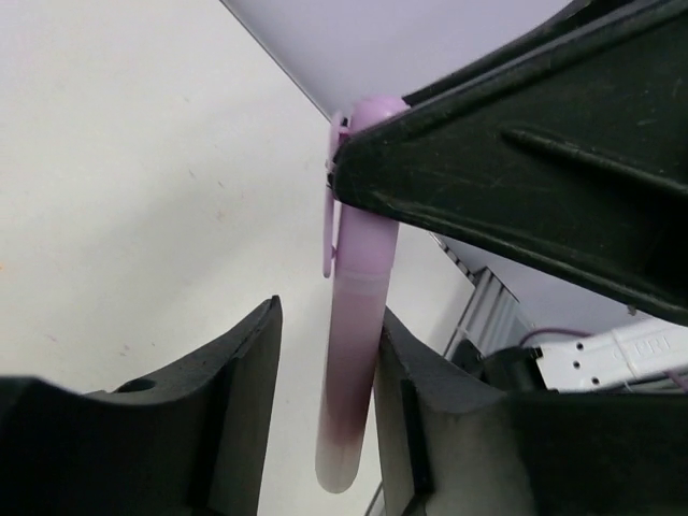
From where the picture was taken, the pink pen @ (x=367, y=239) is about 98 mm away.
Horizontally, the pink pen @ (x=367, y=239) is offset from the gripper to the right.
